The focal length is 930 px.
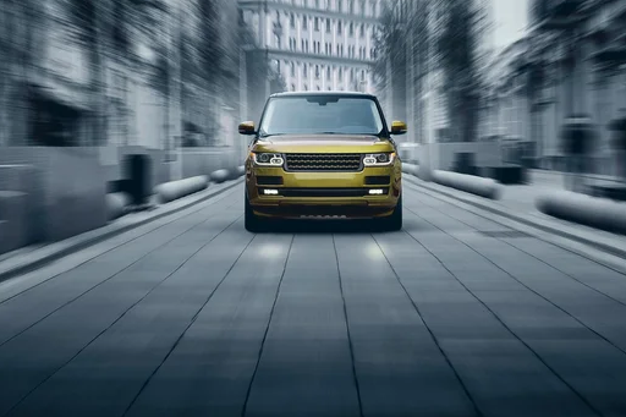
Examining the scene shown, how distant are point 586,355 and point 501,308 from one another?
147cm

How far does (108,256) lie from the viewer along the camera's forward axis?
9.88m

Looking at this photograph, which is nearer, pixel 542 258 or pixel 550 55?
pixel 542 258

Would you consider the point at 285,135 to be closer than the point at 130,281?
No

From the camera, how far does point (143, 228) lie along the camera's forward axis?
520 inches

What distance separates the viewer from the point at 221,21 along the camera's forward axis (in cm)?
3311

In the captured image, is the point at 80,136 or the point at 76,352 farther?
the point at 80,136

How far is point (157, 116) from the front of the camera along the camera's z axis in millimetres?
24868

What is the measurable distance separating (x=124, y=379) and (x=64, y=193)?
674 centimetres

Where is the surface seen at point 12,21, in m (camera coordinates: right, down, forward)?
(-3.90, -2.43, 12.13)

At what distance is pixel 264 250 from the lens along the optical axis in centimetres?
1031

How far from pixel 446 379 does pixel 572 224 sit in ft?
27.8

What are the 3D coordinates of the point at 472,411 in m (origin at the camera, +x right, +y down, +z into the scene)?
(0.72, 0.91, 4.14)

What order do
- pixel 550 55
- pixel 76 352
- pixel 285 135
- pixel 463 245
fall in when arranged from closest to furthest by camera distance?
pixel 76 352 → pixel 463 245 → pixel 285 135 → pixel 550 55

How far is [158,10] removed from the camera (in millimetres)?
18023

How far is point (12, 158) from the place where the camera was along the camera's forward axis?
33.8 feet

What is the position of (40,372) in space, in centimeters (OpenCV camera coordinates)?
(-143, 86, 489)

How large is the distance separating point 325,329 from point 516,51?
19274 mm

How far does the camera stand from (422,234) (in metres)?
11.9

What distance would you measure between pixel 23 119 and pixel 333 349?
8.76 meters

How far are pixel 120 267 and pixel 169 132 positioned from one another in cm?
1642

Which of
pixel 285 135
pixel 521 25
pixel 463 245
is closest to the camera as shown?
pixel 463 245

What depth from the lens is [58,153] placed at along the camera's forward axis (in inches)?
430
